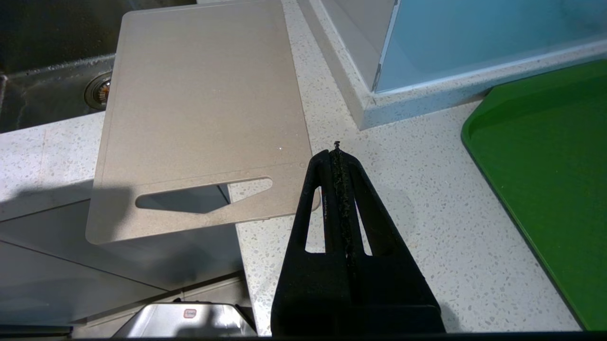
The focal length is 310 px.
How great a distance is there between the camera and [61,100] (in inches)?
26.90

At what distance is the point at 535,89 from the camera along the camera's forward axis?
0.358 metres

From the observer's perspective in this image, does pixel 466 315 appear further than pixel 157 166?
No

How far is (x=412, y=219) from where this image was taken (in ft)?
1.026

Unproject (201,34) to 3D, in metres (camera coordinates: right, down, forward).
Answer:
(-0.152, -0.202, 0.443)

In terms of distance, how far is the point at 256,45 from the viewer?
0.428m

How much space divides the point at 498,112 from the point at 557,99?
3.39 inches

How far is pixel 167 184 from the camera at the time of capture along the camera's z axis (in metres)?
0.337

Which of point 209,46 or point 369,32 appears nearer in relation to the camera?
point 369,32

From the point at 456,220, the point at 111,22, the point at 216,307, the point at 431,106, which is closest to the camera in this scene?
the point at 456,220

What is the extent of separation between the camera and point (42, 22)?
2.071ft

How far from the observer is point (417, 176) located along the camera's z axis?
0.336 metres

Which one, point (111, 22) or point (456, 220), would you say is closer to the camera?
point (456, 220)

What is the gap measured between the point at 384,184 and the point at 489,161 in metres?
0.128

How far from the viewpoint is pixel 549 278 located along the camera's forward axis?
0.941 ft

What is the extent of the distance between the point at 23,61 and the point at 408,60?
2.811 feet

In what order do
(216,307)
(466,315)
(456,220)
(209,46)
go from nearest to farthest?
(466,315) → (456,220) → (209,46) → (216,307)

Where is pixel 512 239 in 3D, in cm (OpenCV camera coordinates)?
(20.7, 6.7, 30.3)

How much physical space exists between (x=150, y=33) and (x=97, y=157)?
21.2 centimetres

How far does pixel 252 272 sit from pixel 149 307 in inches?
29.12

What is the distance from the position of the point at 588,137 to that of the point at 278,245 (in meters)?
0.385

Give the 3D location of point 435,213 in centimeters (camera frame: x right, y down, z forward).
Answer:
(13.5, 4.2, 31.6)

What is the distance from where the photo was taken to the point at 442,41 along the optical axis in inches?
11.50
